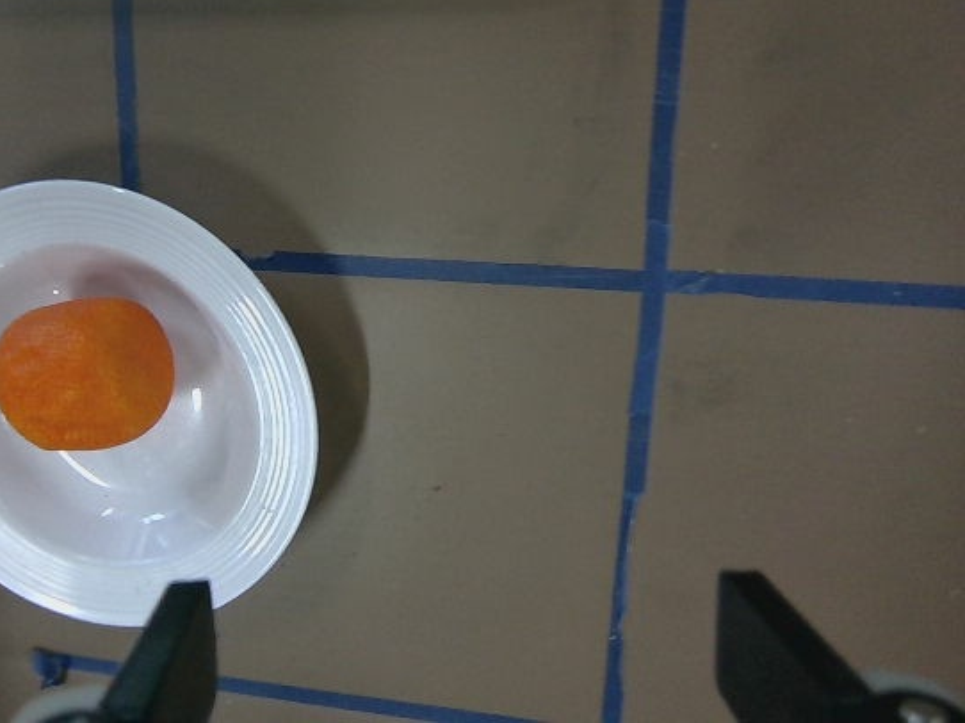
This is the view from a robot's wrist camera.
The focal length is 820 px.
[request] How much reach is still needed along the approach axis to get level with the orange?
[reply] Roughly 189 mm
[request] What's the lateral misalignment of the orange relative to the jaws?
[reply] Left by 145 mm
[request] The white round plate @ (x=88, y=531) closer than 570 mm to the fingertips?
[reply] Yep
[request] Up or down, and how much, to bring the fingers in line with the orange in the wrist camera picture?
[reply] Up by 12 mm
